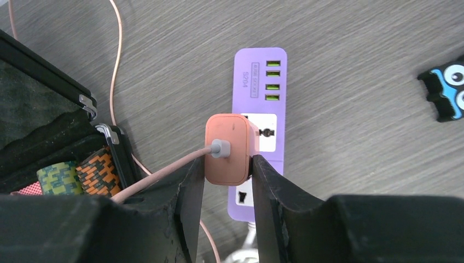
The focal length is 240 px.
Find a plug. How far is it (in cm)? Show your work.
Position in the image: (229, 127)
Edges: (231, 185), (232, 114)
Span in the image = √((232 − 231)² + (185 − 114)²) = 71 px
True span ≈ 4.1 cm
Distance from the camera = focal length × true span ÷ span in the image = 240 × 4.1 ÷ 71 = 13.9 cm
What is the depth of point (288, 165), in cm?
23.6
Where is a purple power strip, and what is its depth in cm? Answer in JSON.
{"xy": [260, 63], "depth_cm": 21.7}
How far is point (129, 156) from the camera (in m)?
0.257
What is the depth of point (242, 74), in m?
0.220
